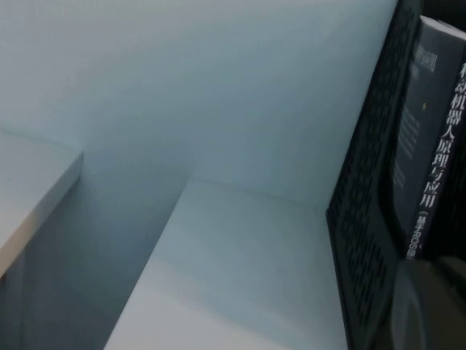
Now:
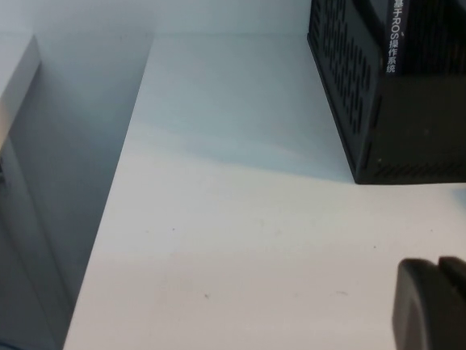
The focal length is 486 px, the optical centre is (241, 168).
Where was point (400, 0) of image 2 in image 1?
[423, 218]
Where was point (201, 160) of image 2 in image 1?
[208, 312]
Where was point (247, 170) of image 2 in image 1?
[250, 335]
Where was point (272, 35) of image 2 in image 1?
[295, 202]
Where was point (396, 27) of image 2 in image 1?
[416, 240]
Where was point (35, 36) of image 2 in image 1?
[83, 153]
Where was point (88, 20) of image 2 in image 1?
[135, 151]
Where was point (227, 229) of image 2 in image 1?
out of view
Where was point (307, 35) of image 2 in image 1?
[326, 210]
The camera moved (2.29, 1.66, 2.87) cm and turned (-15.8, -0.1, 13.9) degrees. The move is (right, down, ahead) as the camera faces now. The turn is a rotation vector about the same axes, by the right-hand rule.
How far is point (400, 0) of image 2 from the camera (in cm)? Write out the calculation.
Match in image 1: (423, 218)
Lens distortion: small
Without the rotation = (423, 218) rotated by (15.8, 0.1, -13.9) degrees = (418, 37)
Shift in y = 37 − 0 = 37 px
Pixels from centre = 37 − 168 = -131 px
Depth = (focal length × move down − pixels from centre × move ahead) ÷ shift = (486 × 1.66 − (-131) × 2.87) ÷ 37 = (806.76 − (-375.97)) ÷ 37 = 1182.73 ÷ 37 = 32.0 cm
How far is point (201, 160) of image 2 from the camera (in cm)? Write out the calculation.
Match in image 1: (208, 312)
Lens distortion: small
Without the rotation = (208, 312) rotated by (15.8, 0.1, -13.9) degrees = (228, 179)
Shift in x = 228 − 201 = 27 px
Pixels from centre = 228 − 241 = -13 px
Depth = (focal length × move right − pixels from centre × move ahead) ÷ shift = (486 × 2.29 − (-13) × 2.87) ÷ 27 = (1112.94 − (-37.31)) ÷ 27 = 1150.25 ÷ 27 = 42.6 cm
